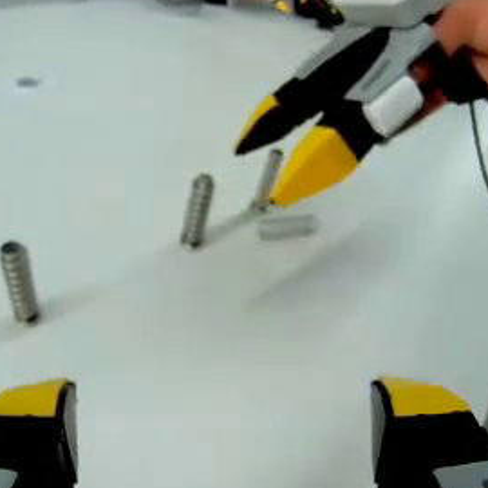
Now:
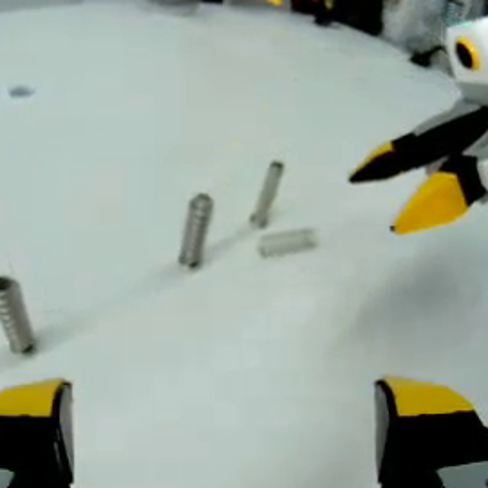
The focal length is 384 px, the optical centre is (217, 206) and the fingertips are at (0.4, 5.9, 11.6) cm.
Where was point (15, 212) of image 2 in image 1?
[21, 192]
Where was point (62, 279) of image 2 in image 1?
[67, 255]
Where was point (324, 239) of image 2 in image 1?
[323, 225]
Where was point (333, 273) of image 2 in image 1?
[333, 259]
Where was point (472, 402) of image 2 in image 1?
[468, 402]
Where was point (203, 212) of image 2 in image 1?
[205, 191]
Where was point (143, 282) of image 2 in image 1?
[146, 260]
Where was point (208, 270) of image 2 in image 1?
[210, 250]
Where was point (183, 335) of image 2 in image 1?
[184, 311]
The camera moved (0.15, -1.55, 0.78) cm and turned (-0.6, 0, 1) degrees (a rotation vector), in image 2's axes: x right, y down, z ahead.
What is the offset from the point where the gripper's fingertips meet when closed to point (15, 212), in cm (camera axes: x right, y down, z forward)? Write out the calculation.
Same point in image 1: (21, 192)
Lens distortion: significant, but it mostly cancels in the depth
Without the rotation = (21, 192) rotated by (0.6, 0, -1) degrees = (21, 191)
Shift in y = 191 − 212 = -21 px
Pixels from centre = 191 − 206 = -15 px
Depth = (focal length × move down − pixels from centre × move ahead) ÷ shift = (384 × (-1.55) − (-15) × 0.78) ÷ (-21) = (-595.2 − (-11.7)) ÷ (-21) = -583.5 ÷ (-21) = 27.8 cm
Right of the camera ≈ -16.2 cm
Down from the camera ≈ 0.5 cm
From the fingertips = (right, down, depth) − fingertips = (-16.2, 0.5, 27.8) − (0.4, 5.9, 11.6) = (-16.6, -5.4, 16.2) cm
Would the fingertips close on that exact spot? no
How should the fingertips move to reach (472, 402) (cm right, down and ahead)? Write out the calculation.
Same point in image 1: (468, 402)
Lens distortion: too large to triangulate
Estimated depth ≈ 20.5 cm
Right of the camera ≈ 18.4 cm
Down from the camera ≈ 14.1 cm
From the fingertips = (right, down, depth) − fingertips = (18.4, 14.1, 20.5) − (0.4, 5.9, 11.6) = (18.0, 8.2, 8.9) cm
Would the fingertips close on that exact spot? no
